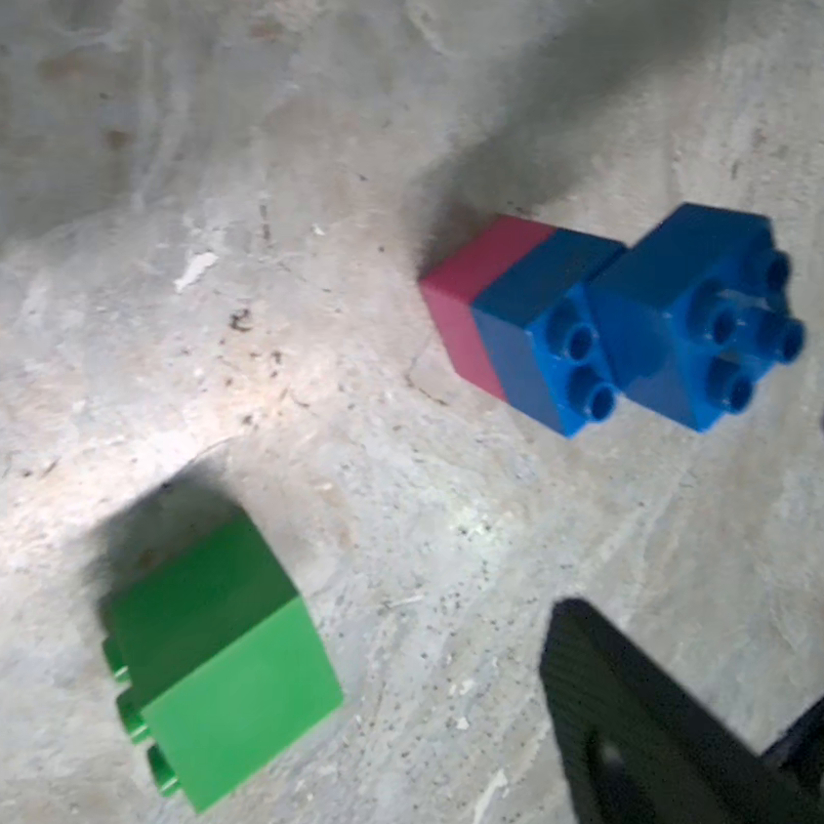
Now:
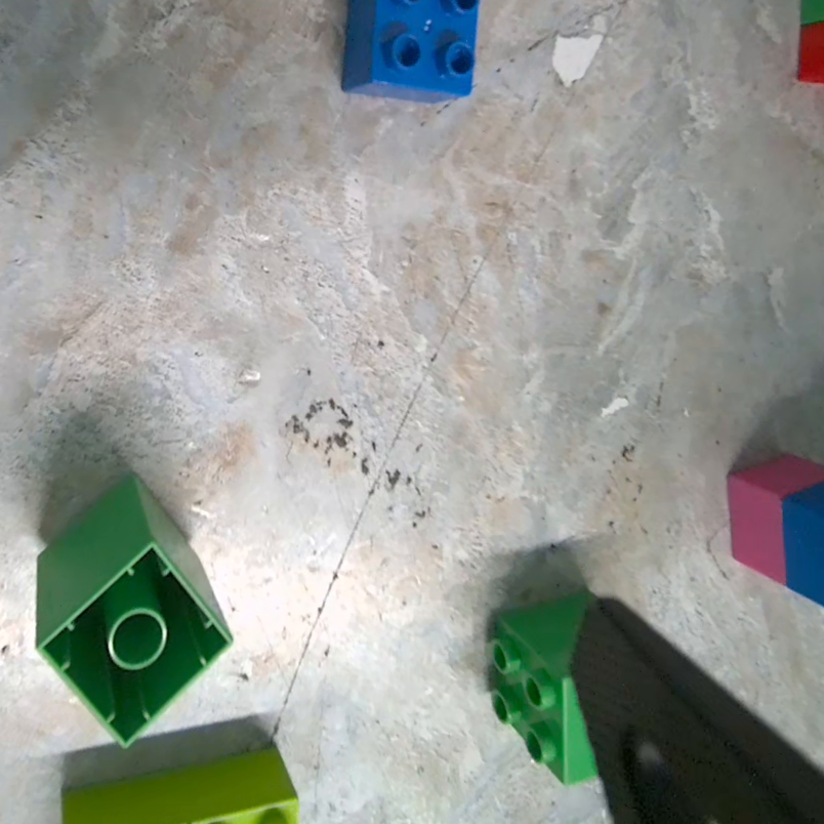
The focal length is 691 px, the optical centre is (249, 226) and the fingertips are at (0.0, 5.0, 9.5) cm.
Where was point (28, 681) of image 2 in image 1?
out of view
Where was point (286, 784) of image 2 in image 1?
out of view
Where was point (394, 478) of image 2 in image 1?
out of view
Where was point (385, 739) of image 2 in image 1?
[3, 802]
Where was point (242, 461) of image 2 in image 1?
out of view
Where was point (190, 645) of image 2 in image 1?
out of view
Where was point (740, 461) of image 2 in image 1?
[427, 258]
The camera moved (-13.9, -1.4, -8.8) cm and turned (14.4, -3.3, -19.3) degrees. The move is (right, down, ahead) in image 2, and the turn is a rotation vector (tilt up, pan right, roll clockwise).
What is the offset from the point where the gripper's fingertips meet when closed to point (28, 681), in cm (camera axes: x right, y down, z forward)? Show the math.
Match in image 1: out of view, so can't triangulate
Depth ≈ 18.9 cm
Right of the camera ≈ -6.0 cm
Down from the camera ≈ 11.6 cm
From the fingertips = (right, down, depth) - fingertips = (-6.0, 11.6, 18.9) - (0.0, 5.0, 9.5) = (-6.0, 6.6, 9.4) cm
Between the fingers? no
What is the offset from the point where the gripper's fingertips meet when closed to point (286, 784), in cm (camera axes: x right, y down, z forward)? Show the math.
Match in image 1: out of view, so can't triangulate
Depth ≈ 19.8 cm
Right of the camera ≈ 1.1 cm
Down from the camera ≈ 15.0 cm
From the fingertips = (right, down, depth) - fingertips = (1.1, 15.0, 19.8) - (0.0, 5.0, 9.5) = (1.1, 10.0, 10.3) cm
Between the fingers? no
